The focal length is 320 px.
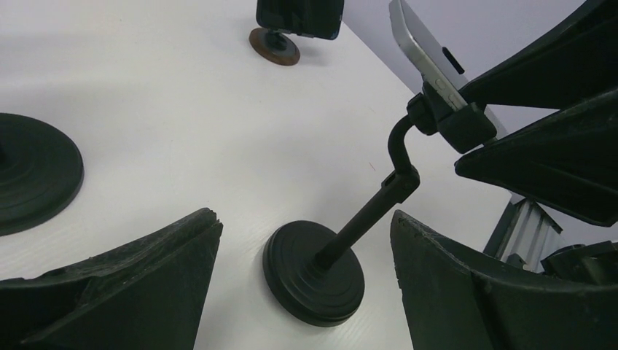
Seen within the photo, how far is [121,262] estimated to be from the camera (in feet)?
0.269

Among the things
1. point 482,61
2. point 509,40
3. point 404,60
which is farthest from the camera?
point 404,60

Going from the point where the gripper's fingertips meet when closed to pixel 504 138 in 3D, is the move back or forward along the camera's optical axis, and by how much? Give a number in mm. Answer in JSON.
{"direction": "forward", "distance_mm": 24}

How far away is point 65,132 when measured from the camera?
11.85 inches

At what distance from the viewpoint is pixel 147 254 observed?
3.51 inches

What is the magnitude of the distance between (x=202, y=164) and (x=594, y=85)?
344 mm

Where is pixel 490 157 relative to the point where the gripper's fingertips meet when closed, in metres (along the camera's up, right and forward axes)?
(0.029, 0.105, 0.028)

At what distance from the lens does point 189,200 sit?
0.320 m

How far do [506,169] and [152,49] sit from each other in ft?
1.425

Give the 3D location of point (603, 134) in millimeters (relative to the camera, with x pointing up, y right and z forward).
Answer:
(20, 131, 141)

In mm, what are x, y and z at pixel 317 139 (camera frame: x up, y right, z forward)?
(57, 6, 467)

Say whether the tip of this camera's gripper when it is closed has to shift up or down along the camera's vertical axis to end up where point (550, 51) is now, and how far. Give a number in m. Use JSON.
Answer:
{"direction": "up", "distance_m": 0.097}

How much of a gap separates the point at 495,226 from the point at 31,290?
63.3cm

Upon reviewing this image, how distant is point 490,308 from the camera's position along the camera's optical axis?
0.062 metres

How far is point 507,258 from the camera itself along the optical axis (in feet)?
1.697

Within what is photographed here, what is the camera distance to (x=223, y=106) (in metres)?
0.418

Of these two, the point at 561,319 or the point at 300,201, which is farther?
the point at 300,201

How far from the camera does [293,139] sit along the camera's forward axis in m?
0.443

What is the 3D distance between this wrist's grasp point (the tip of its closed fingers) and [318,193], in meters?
0.258

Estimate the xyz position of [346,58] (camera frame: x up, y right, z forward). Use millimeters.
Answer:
(250, 69, 657)

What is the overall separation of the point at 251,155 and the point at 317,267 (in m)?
0.160

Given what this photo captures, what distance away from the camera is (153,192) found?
30.8 cm

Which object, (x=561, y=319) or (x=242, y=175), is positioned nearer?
(x=561, y=319)

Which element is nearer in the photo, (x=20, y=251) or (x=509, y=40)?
(x=20, y=251)

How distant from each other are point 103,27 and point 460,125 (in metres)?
0.446

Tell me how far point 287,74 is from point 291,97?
0.186 ft

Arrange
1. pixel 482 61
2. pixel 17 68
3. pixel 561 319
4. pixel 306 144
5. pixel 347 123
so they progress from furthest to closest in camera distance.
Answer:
pixel 482 61
pixel 347 123
pixel 306 144
pixel 17 68
pixel 561 319
